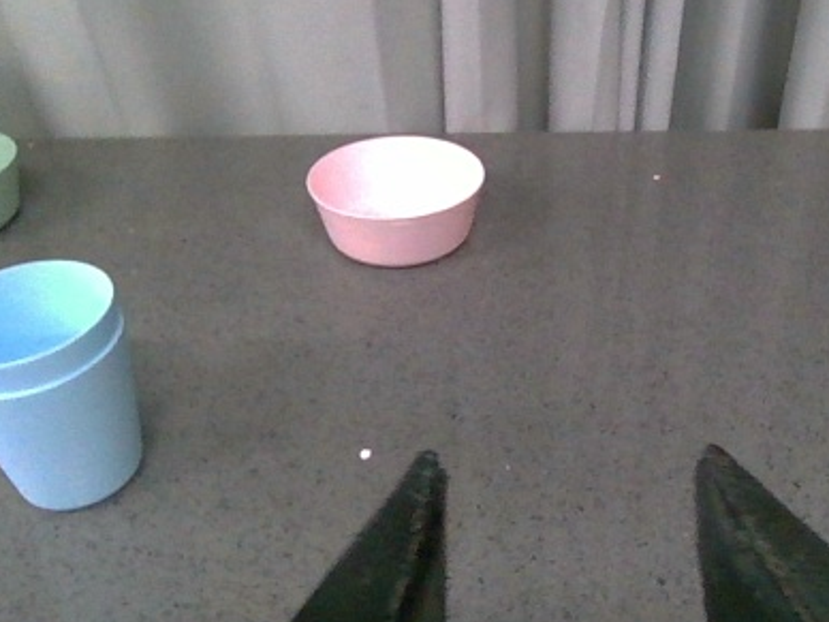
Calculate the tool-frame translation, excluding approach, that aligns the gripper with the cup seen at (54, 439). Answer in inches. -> It's 7.8in left and 6.7in down in the gripper's frame.
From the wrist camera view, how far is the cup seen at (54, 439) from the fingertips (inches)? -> About 13.0in straight-line.
